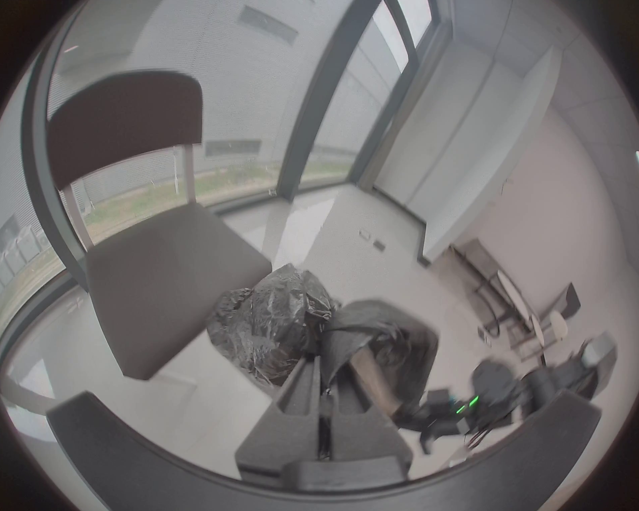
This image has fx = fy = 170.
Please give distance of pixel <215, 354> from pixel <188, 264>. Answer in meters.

0.462

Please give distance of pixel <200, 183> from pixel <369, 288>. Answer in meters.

1.244

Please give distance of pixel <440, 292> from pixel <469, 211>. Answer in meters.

0.787

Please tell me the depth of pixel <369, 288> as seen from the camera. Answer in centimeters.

111.7

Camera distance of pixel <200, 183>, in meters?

0.847

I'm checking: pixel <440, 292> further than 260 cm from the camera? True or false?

false

